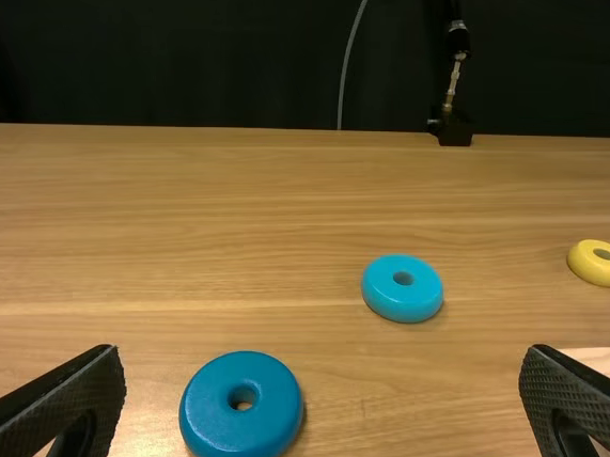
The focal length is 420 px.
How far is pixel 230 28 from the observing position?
60.8 centimetres

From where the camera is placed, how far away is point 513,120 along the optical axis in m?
0.721

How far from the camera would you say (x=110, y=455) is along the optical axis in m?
0.218

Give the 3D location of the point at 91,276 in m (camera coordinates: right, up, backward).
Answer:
(-0.167, -0.037, -0.330)

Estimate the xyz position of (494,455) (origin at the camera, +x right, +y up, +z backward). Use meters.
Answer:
(0.104, -0.125, -0.225)

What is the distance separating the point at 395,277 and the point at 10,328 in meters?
0.273

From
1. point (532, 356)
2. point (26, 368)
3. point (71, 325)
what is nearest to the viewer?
point (532, 356)

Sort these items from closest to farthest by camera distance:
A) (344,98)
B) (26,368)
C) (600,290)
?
1. (26,368)
2. (600,290)
3. (344,98)

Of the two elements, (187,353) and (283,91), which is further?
(283,91)

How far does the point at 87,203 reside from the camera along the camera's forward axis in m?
0.415

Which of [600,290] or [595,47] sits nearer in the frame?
[600,290]

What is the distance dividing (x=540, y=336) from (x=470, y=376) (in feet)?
0.238

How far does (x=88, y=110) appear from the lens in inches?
26.21

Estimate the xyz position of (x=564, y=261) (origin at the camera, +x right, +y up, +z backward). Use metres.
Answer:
(0.238, -0.030, -0.374)

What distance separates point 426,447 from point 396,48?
22.48 inches

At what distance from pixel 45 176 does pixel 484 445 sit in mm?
478

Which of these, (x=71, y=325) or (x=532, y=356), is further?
(x=71, y=325)

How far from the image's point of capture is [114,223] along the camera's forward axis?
15.36 inches

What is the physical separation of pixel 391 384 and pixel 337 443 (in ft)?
0.174

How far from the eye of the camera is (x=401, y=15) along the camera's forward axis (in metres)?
0.607

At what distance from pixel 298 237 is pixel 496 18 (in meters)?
0.516

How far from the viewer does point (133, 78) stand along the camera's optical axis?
64.1 cm

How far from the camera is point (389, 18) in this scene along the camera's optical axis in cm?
61.0
